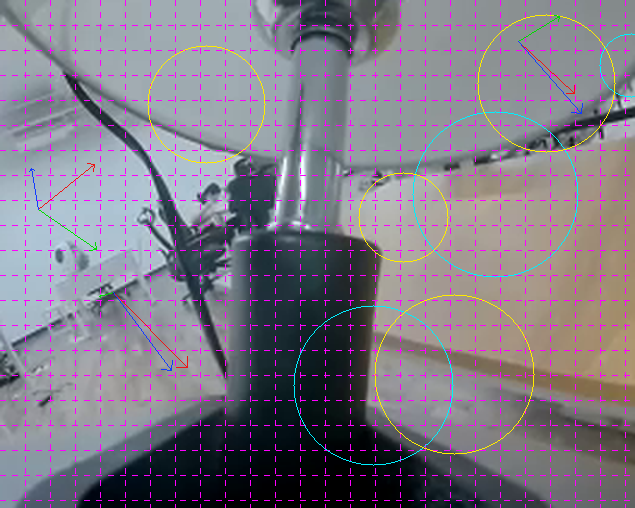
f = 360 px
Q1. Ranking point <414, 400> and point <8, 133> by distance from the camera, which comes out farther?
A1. point <8, 133>

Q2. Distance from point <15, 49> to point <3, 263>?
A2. 3.03 m

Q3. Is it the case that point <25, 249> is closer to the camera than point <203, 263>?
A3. no

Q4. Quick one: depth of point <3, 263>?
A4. 4.27 m

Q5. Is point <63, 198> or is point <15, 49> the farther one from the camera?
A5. point <63, 198>

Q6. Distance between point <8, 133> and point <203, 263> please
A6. 3.94 m

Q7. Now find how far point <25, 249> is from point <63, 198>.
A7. 0.95 m

